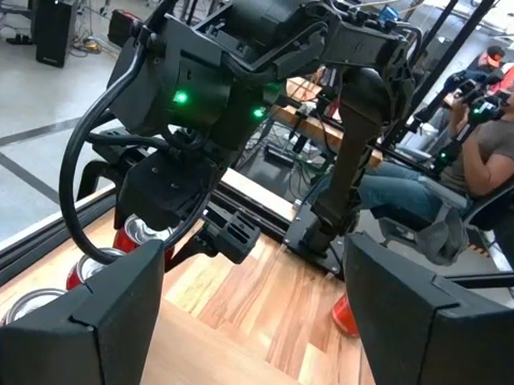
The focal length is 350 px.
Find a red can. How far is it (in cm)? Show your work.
Position in the image: (342, 313)
Edges: (337, 301), (349, 336)
Size in pixels = √((349 − 337)² + (336 − 301)²) = 37 px
Physical size ≈ 6.0 cm
Depth = focal length × physical size / size in pixels = 350 × 6.0 / 37 = 56.8 cm
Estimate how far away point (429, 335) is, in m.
0.067
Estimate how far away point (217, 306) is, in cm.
54.3
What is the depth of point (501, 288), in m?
0.609
